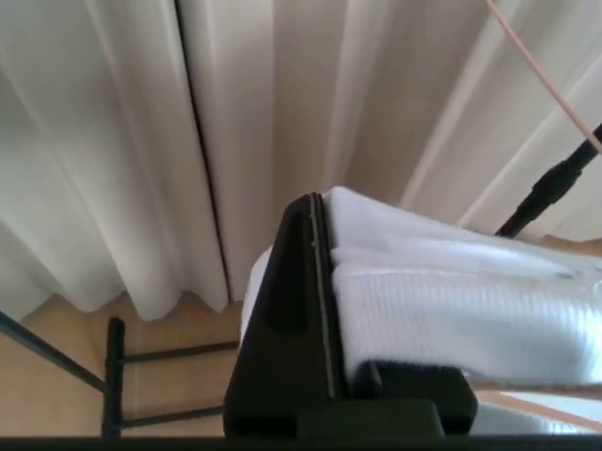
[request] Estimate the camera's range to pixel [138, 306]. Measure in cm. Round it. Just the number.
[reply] 112
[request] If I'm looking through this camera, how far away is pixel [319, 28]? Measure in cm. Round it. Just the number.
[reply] 57
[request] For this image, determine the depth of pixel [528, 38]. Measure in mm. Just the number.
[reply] 674
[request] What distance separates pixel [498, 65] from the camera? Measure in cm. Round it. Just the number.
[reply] 73
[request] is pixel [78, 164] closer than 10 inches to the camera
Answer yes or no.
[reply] no
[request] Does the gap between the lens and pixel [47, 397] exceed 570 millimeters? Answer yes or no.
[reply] yes
